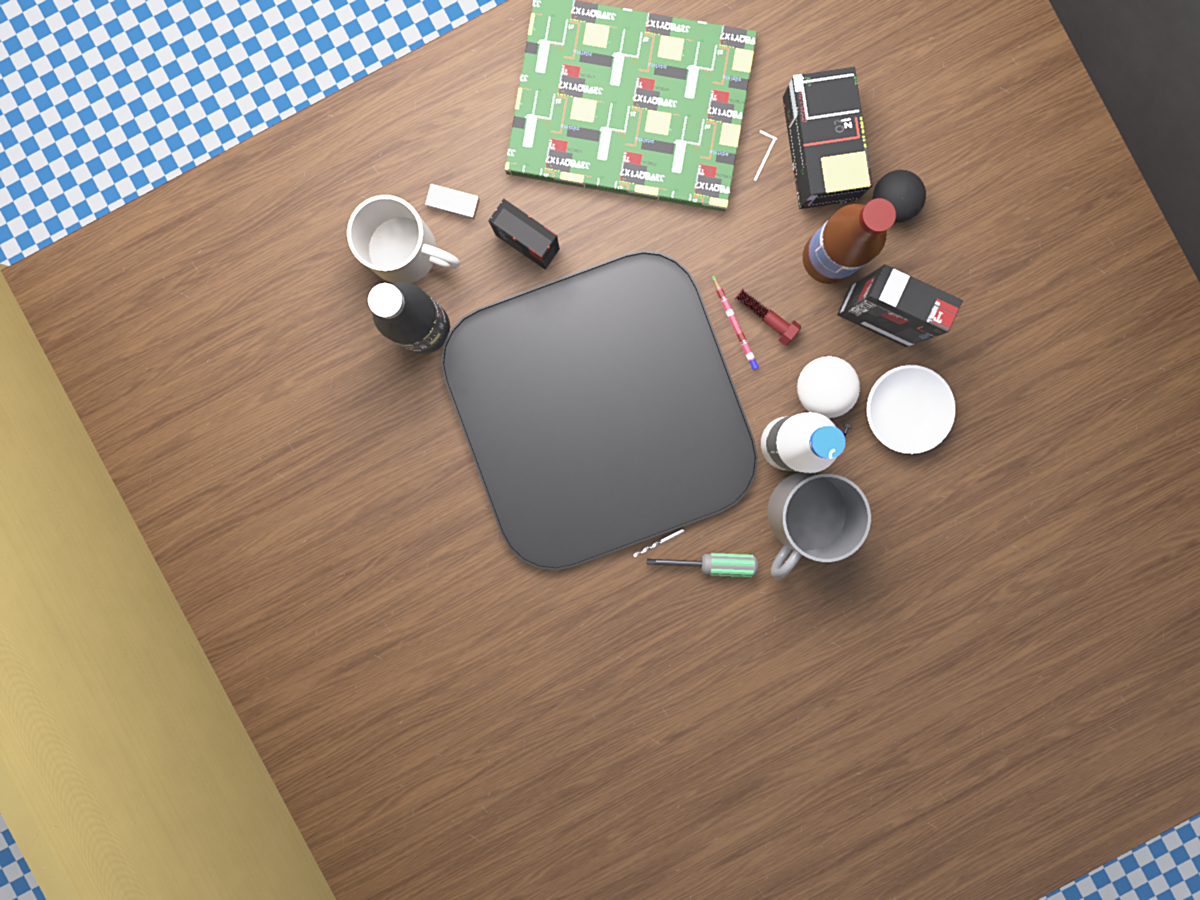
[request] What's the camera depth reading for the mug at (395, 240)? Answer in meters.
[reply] 1.28
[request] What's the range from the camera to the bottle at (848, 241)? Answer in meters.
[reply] 1.12
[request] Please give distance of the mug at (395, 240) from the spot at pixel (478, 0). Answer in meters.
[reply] 0.79
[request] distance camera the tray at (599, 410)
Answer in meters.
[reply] 1.28
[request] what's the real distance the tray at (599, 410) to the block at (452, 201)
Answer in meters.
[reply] 0.28
